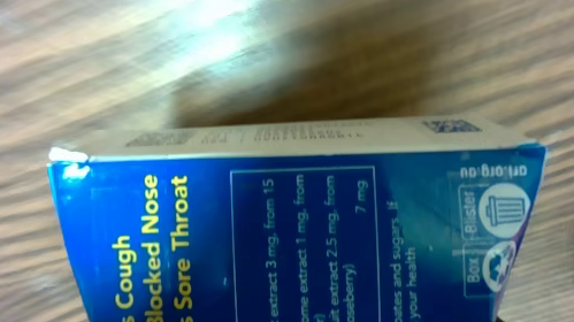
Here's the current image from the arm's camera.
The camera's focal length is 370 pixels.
Estimate how far from the lens the spot at (559, 293) is. Use a full sentence. -> The z-distance from the camera to the spot at (559, 293) is 123 millimeters.
The spot at (559, 293) and the spot at (341, 122): distance? Use a full sentence. -> The direct distance between the spot at (559, 293) and the spot at (341, 122) works out to 106 millimeters.
The spot at (368, 66) is how far from the camera? Use a full sentence. -> The distance from the camera to the spot at (368, 66) is 98 millimeters.
How far is the spot at (368, 66) to the spot at (148, 17)? Use a full sentence. -> From the spot at (368, 66) to the spot at (148, 17) it is 58 millimeters.
Depth estimate for the spot at (4, 145), please. Use a full sentence. -> In camera coordinates, the spot at (4, 145) has a depth of 112 millimeters.
Tell me the distance from the viewpoint to the spot at (341, 122). Use a full sentence. -> The distance between the lens and the spot at (341, 122) is 83 millimeters.
